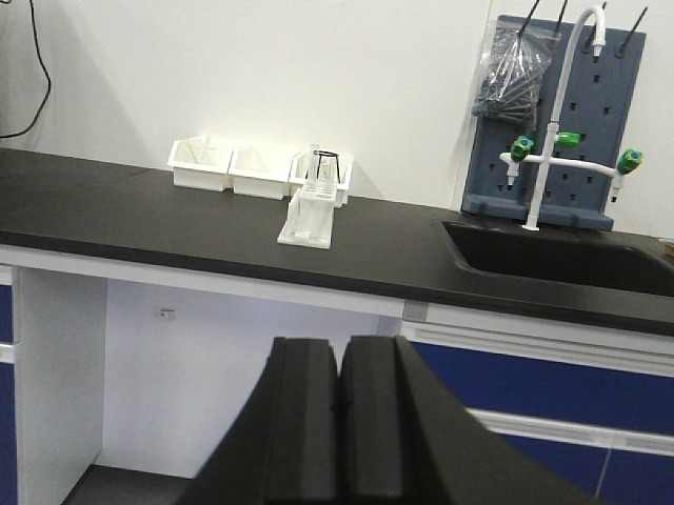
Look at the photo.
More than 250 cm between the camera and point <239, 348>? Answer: no
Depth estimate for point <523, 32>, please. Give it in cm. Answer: Close to 137.7 cm.
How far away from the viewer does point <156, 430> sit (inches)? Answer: Somewhere near 52.2 in.
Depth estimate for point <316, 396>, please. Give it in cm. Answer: Depth: 9.0 cm.
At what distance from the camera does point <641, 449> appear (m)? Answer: 0.899 m.
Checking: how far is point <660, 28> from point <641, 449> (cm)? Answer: Around 110.3 cm.
